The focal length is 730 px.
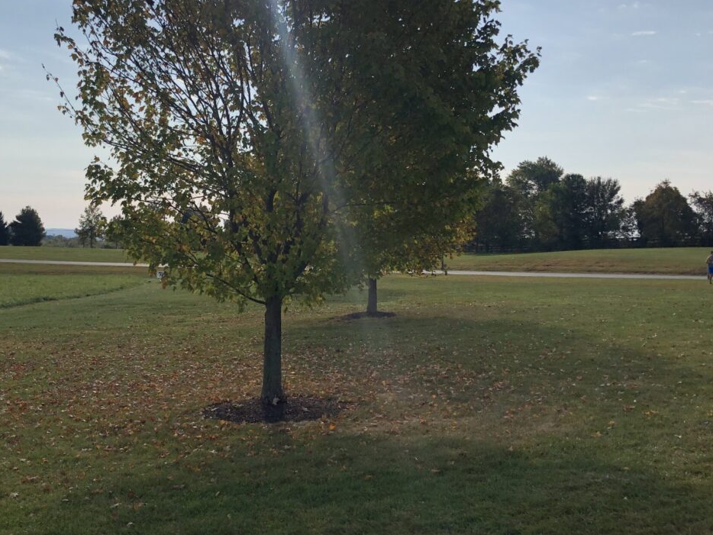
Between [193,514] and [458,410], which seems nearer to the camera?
[193,514]

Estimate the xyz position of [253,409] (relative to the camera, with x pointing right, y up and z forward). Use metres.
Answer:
(-1.87, -2.54, 13.13)

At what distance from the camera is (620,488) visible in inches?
334

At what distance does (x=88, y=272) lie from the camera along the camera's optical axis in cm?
5744

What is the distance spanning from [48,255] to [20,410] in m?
68.3

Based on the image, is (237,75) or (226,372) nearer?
(237,75)

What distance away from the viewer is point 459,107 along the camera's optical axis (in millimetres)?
11396

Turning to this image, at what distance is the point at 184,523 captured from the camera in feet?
25.5

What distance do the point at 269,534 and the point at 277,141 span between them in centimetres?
549

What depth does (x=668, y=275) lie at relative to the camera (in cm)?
4866

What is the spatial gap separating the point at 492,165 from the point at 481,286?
2738cm

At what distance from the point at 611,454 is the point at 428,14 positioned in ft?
21.9

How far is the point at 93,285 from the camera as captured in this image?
145ft

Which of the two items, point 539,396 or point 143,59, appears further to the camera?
point 539,396

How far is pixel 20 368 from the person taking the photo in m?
17.2

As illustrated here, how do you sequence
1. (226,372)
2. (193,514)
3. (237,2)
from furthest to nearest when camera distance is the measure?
1. (226,372)
2. (237,2)
3. (193,514)

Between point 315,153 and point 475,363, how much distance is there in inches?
307

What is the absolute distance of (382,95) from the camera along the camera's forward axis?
35.0ft

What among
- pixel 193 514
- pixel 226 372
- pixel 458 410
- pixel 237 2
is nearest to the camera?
pixel 193 514

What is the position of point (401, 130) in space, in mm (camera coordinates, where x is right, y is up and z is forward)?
(671, 2090, 11105)

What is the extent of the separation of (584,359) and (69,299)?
2879 cm

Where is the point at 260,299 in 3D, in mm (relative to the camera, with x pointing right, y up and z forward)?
(-1823, -600, 13729)

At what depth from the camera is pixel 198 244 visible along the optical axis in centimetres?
1158
